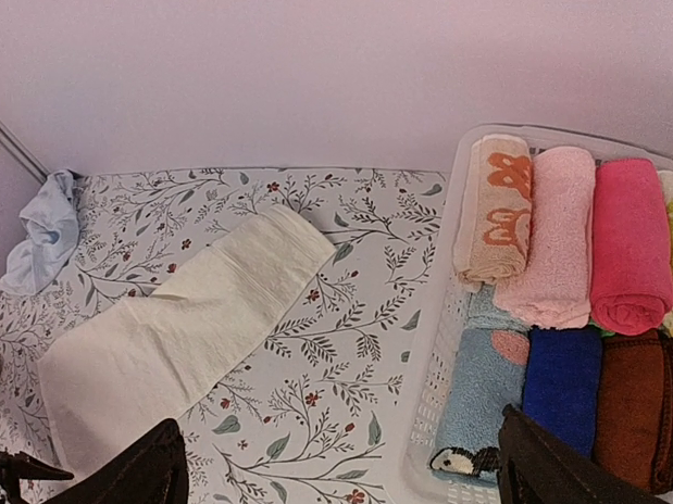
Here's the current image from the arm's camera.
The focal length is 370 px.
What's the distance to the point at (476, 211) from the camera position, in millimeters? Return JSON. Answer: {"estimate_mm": 280}
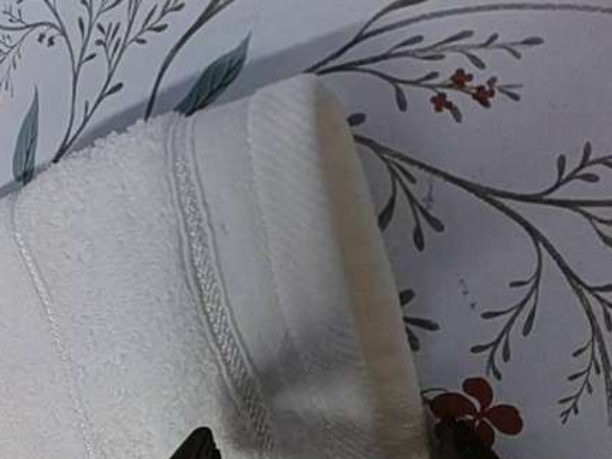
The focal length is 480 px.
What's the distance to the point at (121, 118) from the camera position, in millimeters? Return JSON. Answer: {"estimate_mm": 125}
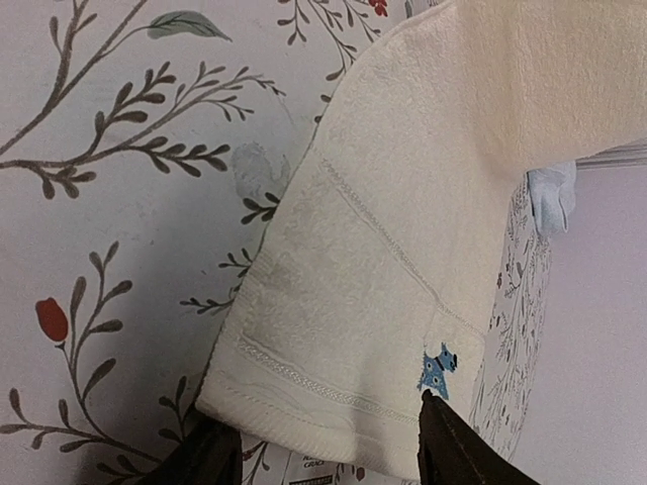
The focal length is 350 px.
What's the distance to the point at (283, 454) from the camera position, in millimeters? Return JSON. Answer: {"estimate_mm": 109}
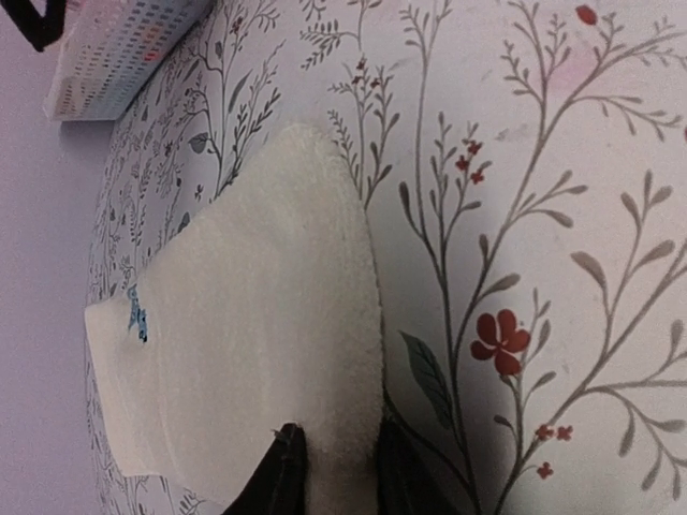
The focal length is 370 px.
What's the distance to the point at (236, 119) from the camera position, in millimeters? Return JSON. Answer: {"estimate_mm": 183}
